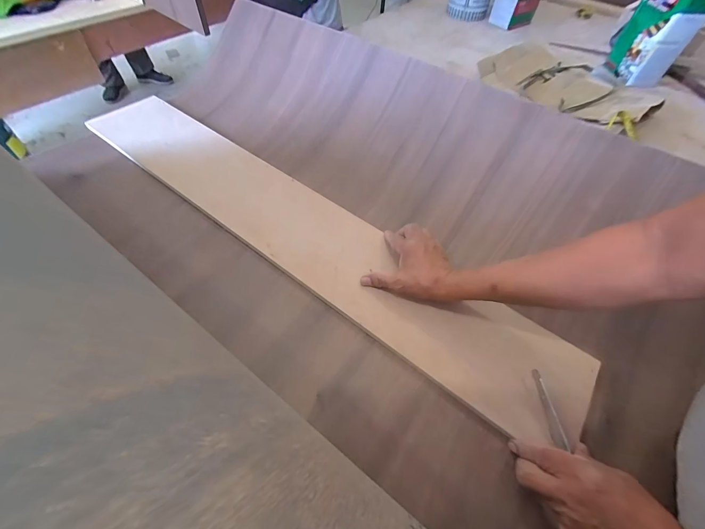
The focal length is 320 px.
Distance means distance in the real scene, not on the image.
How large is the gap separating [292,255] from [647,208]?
55.6 cm

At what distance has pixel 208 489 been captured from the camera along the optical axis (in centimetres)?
12.2

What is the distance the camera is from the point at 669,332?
0.482 metres

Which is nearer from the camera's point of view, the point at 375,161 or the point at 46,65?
the point at 375,161

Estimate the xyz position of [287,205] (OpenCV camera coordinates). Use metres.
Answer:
(-0.122, -0.110, 0.591)

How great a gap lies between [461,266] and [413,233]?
0.115 m

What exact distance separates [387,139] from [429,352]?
0.418 m

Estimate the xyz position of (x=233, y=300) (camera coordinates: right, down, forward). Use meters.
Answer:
(-0.183, 0.055, 0.487)

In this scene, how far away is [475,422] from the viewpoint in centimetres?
40.7

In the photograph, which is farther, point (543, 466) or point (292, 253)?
point (292, 253)

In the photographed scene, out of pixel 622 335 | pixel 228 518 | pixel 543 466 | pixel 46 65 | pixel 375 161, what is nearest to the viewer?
pixel 228 518

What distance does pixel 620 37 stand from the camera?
3.484ft

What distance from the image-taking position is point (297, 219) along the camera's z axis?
0.576 m

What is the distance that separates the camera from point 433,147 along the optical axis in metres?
0.611

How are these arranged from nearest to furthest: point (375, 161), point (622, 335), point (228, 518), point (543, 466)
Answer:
1. point (228, 518)
2. point (543, 466)
3. point (622, 335)
4. point (375, 161)

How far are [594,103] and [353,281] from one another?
89.5cm

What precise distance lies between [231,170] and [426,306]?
46.7 centimetres

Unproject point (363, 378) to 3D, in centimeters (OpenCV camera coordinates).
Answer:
(1.5, 15.8, 43.7)

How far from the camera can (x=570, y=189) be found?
0.531m

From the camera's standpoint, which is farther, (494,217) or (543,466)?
(494,217)

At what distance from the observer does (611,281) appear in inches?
13.23

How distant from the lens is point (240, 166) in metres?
0.653

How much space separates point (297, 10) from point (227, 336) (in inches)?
48.08
